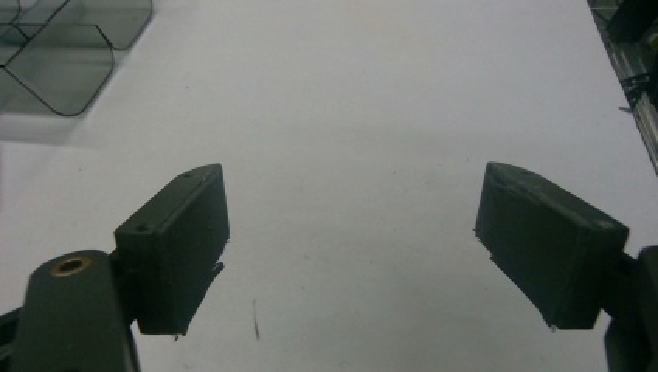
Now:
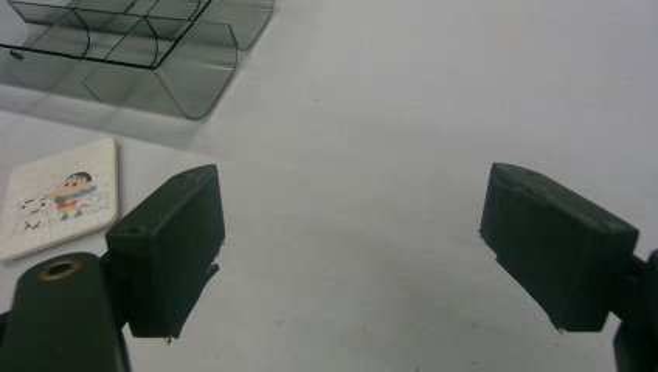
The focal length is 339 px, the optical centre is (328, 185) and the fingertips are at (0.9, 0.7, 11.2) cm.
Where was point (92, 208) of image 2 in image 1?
out of view
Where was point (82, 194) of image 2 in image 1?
out of view
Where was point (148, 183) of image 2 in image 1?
[24, 181]
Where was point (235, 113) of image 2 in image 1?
[112, 107]
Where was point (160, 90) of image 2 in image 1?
[20, 90]
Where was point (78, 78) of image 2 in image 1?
out of view
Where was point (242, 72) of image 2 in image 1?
[121, 69]
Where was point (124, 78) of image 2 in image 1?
out of view
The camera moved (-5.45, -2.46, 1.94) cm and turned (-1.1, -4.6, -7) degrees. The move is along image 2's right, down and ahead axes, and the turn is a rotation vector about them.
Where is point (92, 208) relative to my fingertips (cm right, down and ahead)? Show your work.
Same point in image 1: out of view, so can't triangulate
Depth ≈ 16.3 cm
Right of the camera ≈ -11.5 cm
Down from the camera ≈ 1.1 cm
Offset = (right, down, depth) - fingertips = (-11.5, 1.1, 16.3) - (0.9, 0.7, 11.2) = (-12.4, 0.4, 5.1) cm
Between the fingers? no
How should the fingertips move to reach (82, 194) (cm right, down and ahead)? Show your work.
Same point in image 1: out of view, so can't triangulate
Depth ≈ 16.7 cm
Right of the camera ≈ -12.3 cm
Down from the camera ≈ 0.5 cm
Offset = (right, down, depth) - fingertips = (-12.3, 0.5, 16.7) - (0.9, 0.7, 11.2) = (-13.2, -0.2, 5.5) cm
Between the fingers? no
